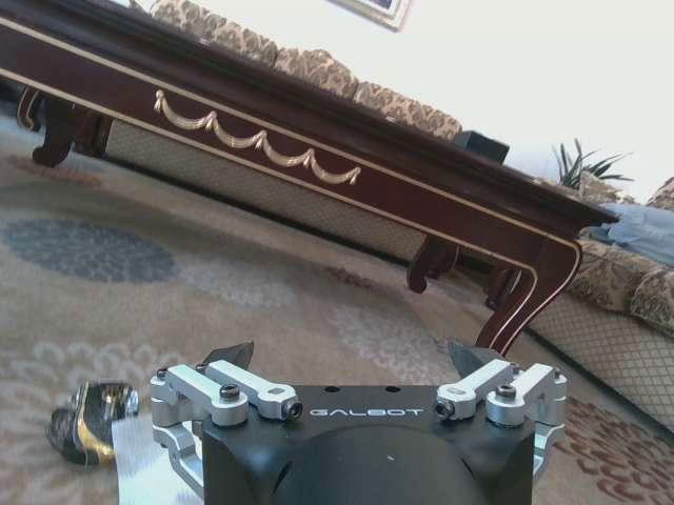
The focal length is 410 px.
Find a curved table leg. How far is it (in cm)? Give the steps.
Pixel: (541, 283)
Edges: (515, 285), (543, 307)
Apparent size = sqrt((543 - 515)^2 + (307 - 285)^2) = 36 px
Physical size: about 8.7 cm
Distance = focal length * physical size / apparent size = 410 * 8.7 / 36 = 99.1 cm
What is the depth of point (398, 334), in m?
1.167
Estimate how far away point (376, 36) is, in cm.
277.3
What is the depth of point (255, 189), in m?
2.011
